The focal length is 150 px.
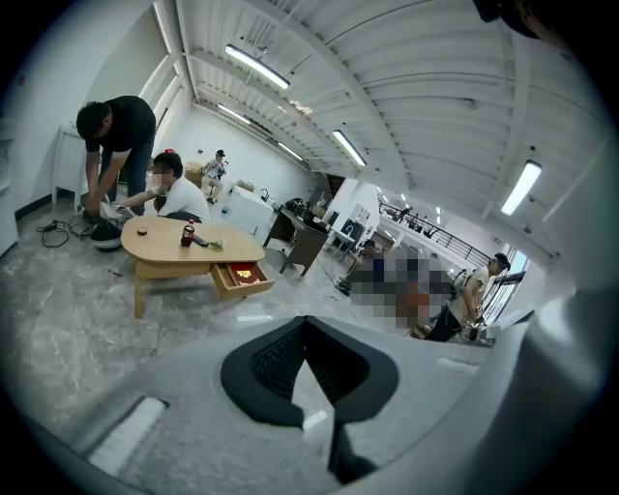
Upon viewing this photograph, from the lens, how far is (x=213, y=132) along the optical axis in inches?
152.74

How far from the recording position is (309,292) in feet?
6.29

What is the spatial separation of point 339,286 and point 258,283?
1.91 meters

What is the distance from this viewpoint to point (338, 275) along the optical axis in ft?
10.47

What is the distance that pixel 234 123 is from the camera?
157.07 inches

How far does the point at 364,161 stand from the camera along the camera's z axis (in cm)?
307.4

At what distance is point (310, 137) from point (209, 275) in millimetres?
4673

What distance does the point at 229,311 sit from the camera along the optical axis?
39.73 inches

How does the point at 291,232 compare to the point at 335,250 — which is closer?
the point at 291,232

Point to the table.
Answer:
(155, 249)

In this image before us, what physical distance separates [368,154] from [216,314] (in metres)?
4.22

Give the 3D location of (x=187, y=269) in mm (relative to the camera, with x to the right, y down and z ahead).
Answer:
(-648, 132, 669)

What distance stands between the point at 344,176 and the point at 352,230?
6.898 ft

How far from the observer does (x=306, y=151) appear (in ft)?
16.59

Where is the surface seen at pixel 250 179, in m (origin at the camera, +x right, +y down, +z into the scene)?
(-2.097, -2.554, 5.179)

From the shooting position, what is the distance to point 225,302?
1071 millimetres

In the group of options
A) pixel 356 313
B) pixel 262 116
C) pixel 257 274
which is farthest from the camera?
pixel 262 116

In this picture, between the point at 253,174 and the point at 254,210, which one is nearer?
the point at 254,210
